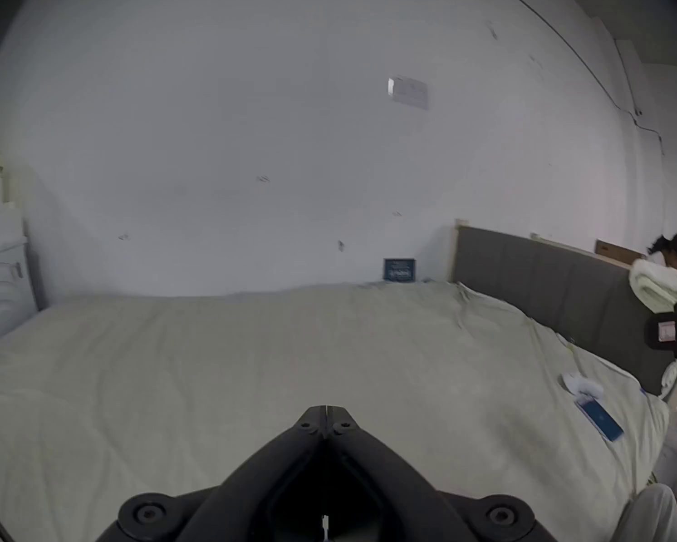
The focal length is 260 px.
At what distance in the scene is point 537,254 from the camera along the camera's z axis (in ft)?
2.477

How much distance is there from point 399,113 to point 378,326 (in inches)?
39.58

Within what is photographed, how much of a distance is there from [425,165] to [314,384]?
1.144m

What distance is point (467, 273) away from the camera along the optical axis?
1127 mm

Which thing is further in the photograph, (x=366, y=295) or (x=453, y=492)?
(x=366, y=295)

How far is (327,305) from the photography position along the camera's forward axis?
0.892 metres

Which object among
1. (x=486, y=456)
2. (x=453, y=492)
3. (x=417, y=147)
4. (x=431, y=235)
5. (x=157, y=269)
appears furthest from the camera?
(x=431, y=235)

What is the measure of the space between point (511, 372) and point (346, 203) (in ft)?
2.980

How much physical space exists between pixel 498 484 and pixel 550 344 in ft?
1.784

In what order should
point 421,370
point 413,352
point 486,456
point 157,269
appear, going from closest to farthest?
1. point 486,456
2. point 421,370
3. point 413,352
4. point 157,269

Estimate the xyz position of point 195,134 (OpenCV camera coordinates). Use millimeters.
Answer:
(-577, -583, 869)

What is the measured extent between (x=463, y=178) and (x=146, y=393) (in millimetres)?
1582

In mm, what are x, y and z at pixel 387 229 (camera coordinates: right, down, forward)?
(235, -198, 1210)

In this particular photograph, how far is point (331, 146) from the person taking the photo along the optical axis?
104.6 cm

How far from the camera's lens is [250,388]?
1.469ft

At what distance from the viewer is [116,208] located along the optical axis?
0.828 meters

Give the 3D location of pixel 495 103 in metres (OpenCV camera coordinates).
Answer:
(0.977, -1.069, 1.205)

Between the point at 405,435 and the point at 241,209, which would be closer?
the point at 405,435

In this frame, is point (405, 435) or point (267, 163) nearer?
point (405, 435)

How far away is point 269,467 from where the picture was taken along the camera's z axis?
2.29 inches

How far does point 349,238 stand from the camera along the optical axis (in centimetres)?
116.7

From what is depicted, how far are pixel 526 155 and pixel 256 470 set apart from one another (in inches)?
80.58

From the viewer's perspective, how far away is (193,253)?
0.983 meters
